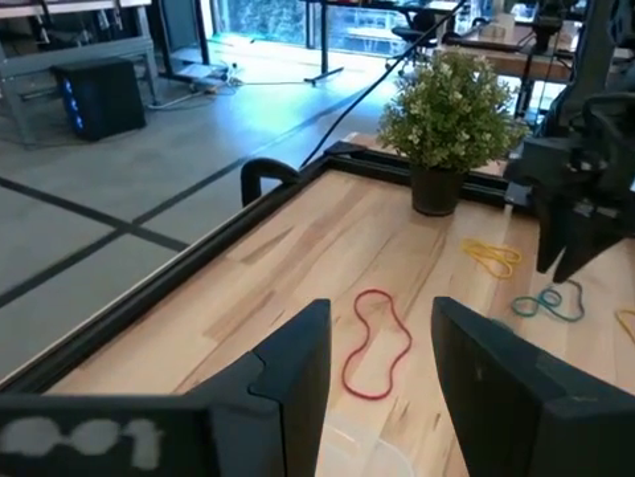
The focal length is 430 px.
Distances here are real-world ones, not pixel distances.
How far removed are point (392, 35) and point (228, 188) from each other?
3.27 metres

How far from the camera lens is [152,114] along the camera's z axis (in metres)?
3.93

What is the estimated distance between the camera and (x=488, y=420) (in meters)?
0.07

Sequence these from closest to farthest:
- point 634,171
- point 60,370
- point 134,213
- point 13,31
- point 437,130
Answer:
point 634,171 → point 60,370 → point 437,130 → point 134,213 → point 13,31

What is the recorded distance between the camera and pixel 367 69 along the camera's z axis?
204.94 inches

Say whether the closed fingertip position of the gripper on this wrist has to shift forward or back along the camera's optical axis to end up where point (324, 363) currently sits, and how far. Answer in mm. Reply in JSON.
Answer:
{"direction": "back", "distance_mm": 21}

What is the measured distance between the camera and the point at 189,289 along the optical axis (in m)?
0.49

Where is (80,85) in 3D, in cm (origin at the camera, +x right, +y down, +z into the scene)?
(-169.8, -109.7, 318.6)

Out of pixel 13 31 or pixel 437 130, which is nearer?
pixel 437 130

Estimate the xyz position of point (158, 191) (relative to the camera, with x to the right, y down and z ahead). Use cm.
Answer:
(-95.7, -28.3, 265.7)

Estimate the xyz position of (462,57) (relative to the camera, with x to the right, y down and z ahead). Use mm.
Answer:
(185, -230, 535)

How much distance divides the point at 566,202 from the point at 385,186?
34.9 cm

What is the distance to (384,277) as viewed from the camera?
0.51m

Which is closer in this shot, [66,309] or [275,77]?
[66,309]

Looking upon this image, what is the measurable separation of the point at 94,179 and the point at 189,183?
2.021ft

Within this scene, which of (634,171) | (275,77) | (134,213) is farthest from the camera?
(275,77)

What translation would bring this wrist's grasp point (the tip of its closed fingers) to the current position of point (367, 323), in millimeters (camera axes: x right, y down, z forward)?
(34, 68, 333)

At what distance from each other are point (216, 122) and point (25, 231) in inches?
72.20

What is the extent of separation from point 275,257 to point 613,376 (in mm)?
382

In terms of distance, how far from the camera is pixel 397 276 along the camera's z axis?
509 millimetres

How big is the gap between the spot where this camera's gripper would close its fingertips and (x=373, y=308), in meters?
0.36

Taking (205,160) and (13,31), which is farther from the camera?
(13,31)

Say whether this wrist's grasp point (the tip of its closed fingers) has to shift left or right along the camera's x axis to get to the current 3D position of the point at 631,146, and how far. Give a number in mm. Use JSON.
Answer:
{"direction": "right", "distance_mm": 250}

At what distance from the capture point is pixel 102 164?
9.858ft

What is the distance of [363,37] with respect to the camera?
497.2 centimetres

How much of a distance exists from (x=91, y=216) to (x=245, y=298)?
2255 millimetres

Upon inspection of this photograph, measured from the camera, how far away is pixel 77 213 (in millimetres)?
2443
